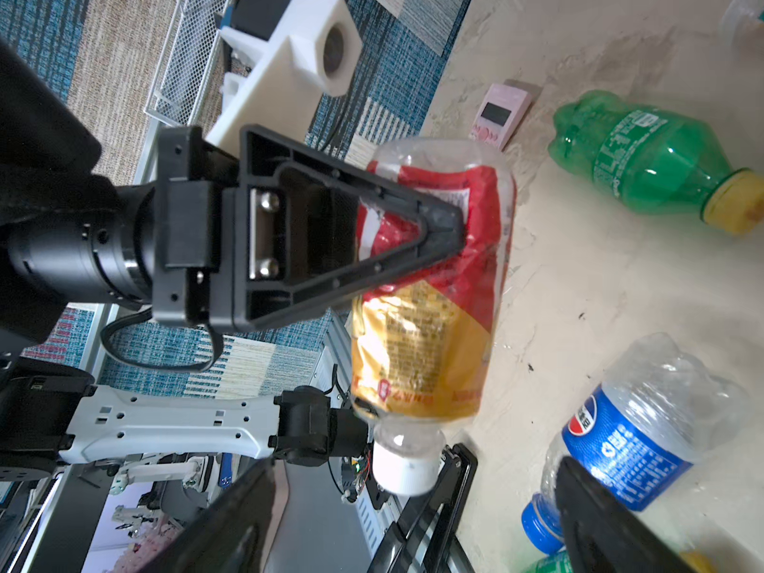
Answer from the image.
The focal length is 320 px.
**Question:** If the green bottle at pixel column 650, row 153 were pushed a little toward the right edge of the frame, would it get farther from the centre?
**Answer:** yes

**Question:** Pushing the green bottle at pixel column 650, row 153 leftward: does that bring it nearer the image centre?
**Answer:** yes

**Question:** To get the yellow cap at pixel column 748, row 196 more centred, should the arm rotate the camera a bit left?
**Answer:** no

